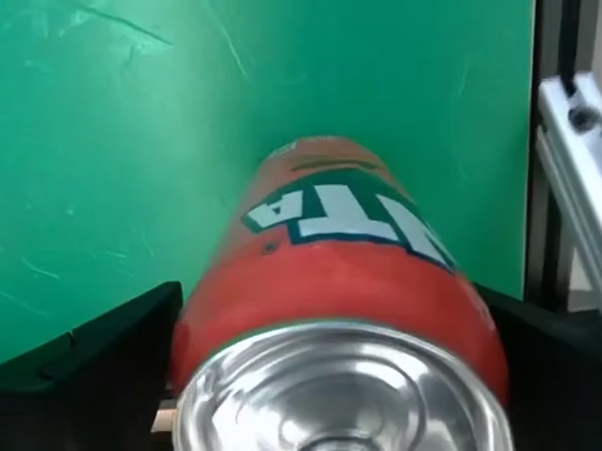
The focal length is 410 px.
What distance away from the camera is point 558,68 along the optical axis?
0.147 metres

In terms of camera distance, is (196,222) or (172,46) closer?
(172,46)

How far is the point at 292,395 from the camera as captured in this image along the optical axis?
2.59 inches

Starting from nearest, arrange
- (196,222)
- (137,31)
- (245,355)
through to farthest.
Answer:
(245,355)
(137,31)
(196,222)

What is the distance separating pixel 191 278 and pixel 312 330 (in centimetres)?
11.7

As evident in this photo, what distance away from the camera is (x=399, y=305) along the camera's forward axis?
0.210 feet

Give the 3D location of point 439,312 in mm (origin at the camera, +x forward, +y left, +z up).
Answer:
(67, -22, -14)

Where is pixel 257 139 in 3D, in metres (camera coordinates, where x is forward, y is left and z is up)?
(0.149, 0.016, 0.032)

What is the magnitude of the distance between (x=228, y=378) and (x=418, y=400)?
3.1cm

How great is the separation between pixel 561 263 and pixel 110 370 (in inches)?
6.86

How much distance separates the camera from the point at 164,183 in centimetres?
15.2

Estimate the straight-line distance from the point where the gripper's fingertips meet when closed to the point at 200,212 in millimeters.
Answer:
69

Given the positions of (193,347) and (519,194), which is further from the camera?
(519,194)

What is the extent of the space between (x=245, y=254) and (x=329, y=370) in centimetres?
2.6

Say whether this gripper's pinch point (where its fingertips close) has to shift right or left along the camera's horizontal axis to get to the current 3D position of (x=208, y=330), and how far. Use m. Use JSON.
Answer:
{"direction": "left", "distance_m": 0.020}

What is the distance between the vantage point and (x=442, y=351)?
6.3 cm

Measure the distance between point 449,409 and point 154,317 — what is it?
6.0 centimetres

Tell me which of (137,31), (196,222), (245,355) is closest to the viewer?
(245,355)

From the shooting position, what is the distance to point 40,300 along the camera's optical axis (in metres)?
0.168

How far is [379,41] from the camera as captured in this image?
0.460 feet

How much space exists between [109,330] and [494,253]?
151mm

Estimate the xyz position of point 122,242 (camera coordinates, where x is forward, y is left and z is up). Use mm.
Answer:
(159, 72, -7)

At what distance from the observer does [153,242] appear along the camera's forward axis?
160mm

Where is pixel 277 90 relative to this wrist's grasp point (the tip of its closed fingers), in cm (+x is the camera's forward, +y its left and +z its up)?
(3.4, 1.3, 6.8)

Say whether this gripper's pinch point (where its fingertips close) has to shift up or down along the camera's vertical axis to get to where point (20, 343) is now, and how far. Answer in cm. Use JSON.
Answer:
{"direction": "down", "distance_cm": 3.4}

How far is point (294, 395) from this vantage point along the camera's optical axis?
0.066 meters
